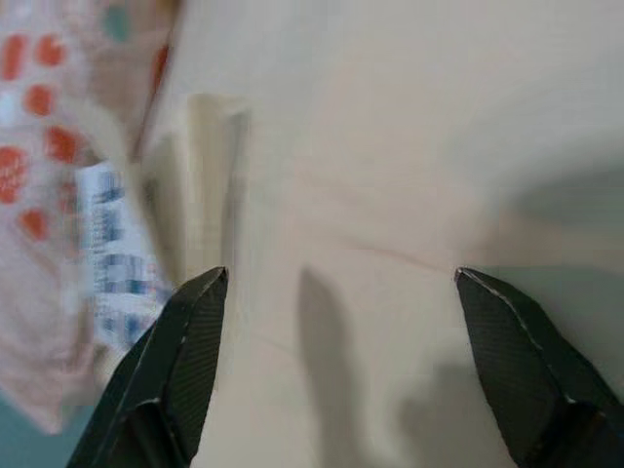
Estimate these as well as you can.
The depth of point 603,353 is 8.4cm.
With point 190,307 set to zero depth, point 45,177 sits at 27.8cm.
Measured from the camera, the farther of point 34,258 and point 410,328 is point 34,258.
Measured point to point, point 190,307 and point 410,328 are 6.3cm apart.
From where the picture was taken, point 370,210 is about 12.9cm away.
The z-distance from the camera to point 104,416 is 6.2cm.
